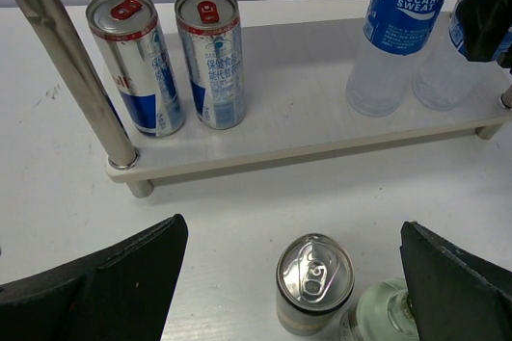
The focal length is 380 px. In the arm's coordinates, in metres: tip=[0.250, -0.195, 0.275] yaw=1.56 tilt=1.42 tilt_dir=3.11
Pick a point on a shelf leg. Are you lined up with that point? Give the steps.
Shelf leg: at (140, 190)
Spot straight below the gripper: (263, 335)
Offset right in the image ≈ -0.147 m
Offset up in the image ≈ 0.143 m
Image right, in the arm's axes = (cos(yaw), sin(yaw)) = (cos(1.56), sin(1.56)) = (0.011, 1.000)
Image up, in the arm's axes = (-sin(yaw), cos(yaw)) = (-1.000, 0.011)
Move = offset right × image right + offset up × image up = -0.147 × (0.011, 1.000) + 0.143 × (-1.000, 0.011) = (-0.145, -0.145) m
Target = tip + move = (0.250, -0.195) + (-0.145, -0.145) = (0.105, -0.340) m
Length of the move = √((-0.145)² + (-0.145)²) = 0.205 m
Lined up (within 0.02 m)? 0.205 ≥ 0.02, so no
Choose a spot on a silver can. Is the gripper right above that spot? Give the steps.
Silver can: at (206, 10)
Spot straight below the gripper: (263, 335)
Offset right in the image ≈ -0.069 m
Offset up in the image ≈ 0.212 m
Image right, in the arm's axes = (cos(yaw), sin(yaw)) = (cos(1.56), sin(1.56)) = (0.011, 1.000)
Image up, in the arm's axes = (-sin(yaw), cos(yaw)) = (-1.000, 0.011)
Move = offset right × image right + offset up × image up = -0.069 × (0.011, 1.000) + 0.212 × (-1.000, 0.011) = (-0.213, -0.067) m
Target = tip + move = (0.250, -0.195) + (-0.213, -0.067) = (0.037, -0.262) m
Length of the move = √((-0.213)² + (-0.067)²) = 0.223 m
Lined up (within 0.02 m)? 0.223 ≥ 0.02, so no
